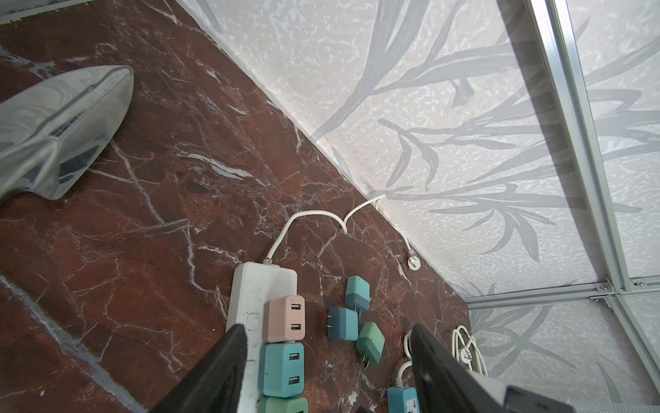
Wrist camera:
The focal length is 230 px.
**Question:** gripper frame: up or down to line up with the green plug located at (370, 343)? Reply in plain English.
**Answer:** In the end effector's frame, the vertical direction toward the green plug located at (370, 343) is down.

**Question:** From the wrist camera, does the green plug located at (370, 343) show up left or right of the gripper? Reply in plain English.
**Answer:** For the green plug located at (370, 343), it's right.

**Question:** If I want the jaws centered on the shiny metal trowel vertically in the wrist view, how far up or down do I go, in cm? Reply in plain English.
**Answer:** Moving 5.7 centimetres up aligns it.

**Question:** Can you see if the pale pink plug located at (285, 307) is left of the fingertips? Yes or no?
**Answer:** Yes

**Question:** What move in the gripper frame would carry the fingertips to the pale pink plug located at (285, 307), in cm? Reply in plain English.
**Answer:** It's 4.5 centimetres left, 10.9 centimetres down and 10.7 centimetres forward.

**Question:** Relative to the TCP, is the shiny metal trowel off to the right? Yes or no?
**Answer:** No

